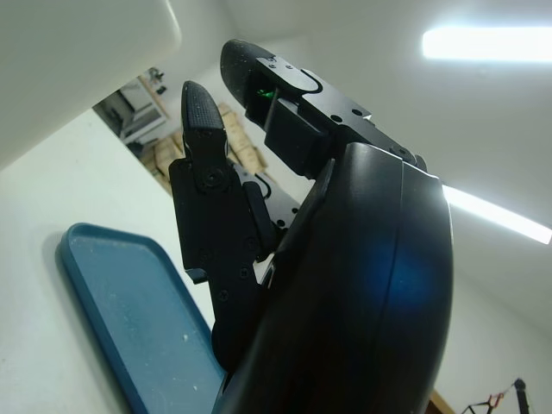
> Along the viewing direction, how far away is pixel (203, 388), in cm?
23.7
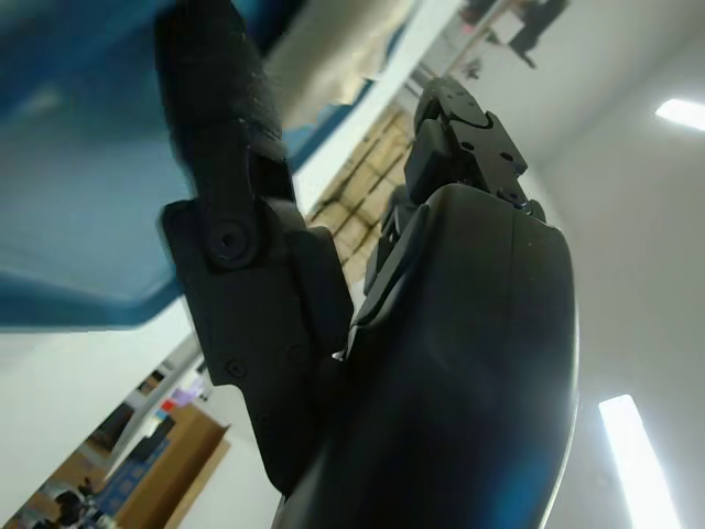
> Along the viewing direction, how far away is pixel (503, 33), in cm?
336.7
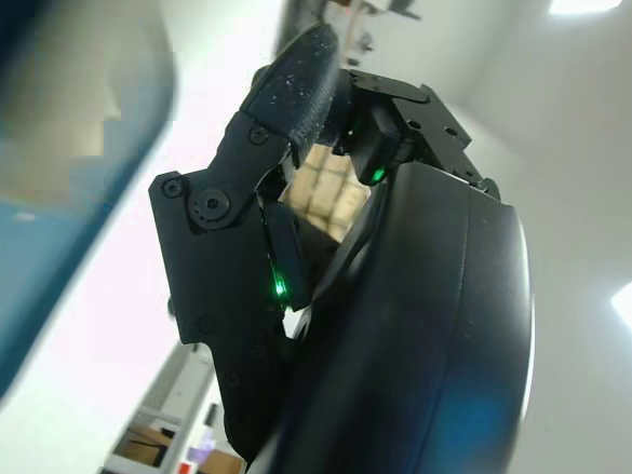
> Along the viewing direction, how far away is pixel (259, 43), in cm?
43.4
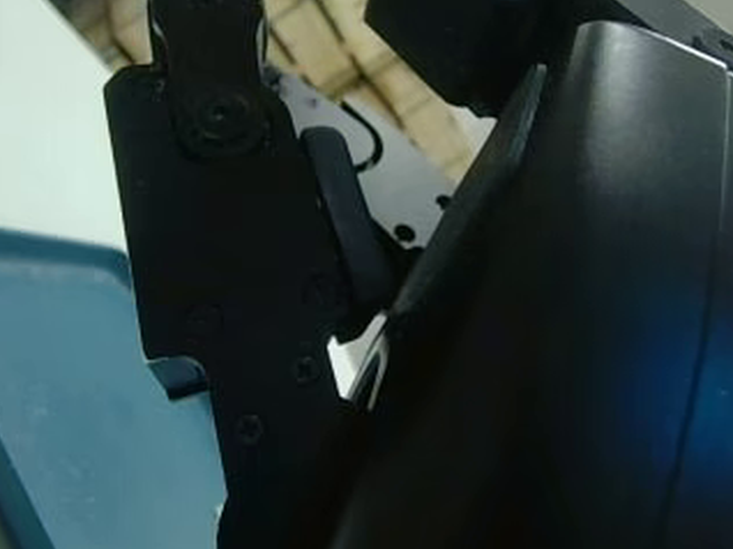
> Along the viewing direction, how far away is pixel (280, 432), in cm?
7.6
